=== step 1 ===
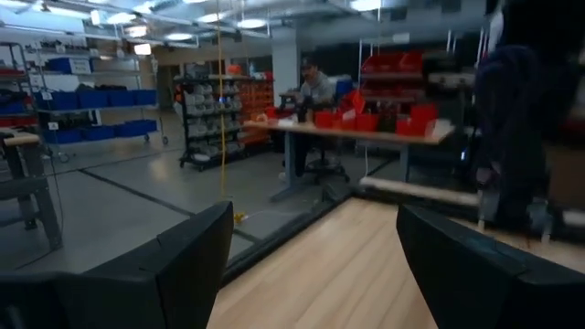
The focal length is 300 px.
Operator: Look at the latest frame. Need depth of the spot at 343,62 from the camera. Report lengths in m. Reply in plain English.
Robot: Roughly 5.20 m from the viewpoint.
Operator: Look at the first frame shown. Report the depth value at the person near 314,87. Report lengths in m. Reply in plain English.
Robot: It's roughly 3.38 m from the lens.
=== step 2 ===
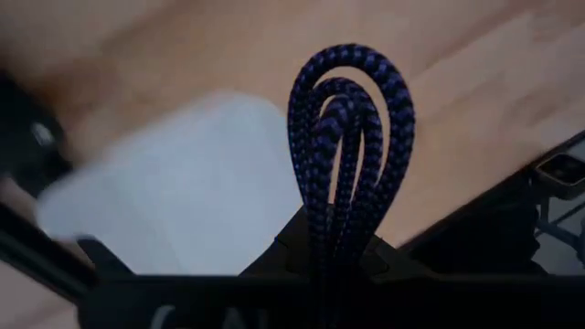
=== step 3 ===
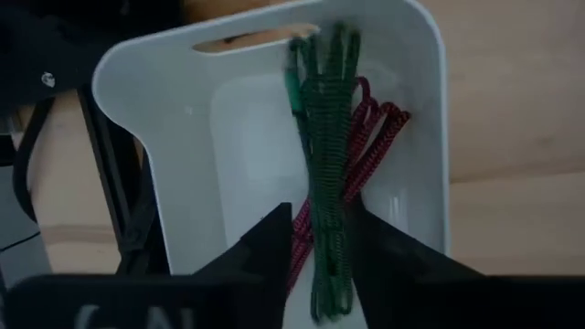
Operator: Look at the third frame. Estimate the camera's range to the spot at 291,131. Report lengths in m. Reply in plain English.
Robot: The depth is 0.19 m.
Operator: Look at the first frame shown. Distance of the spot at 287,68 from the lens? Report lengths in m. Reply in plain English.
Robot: It's 5.59 m away.
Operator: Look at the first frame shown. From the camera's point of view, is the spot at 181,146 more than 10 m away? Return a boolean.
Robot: false
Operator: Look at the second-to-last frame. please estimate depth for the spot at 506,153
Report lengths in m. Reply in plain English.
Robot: It's about 0.40 m away.
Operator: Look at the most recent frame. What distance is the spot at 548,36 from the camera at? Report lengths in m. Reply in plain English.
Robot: 0.15 m from the camera.
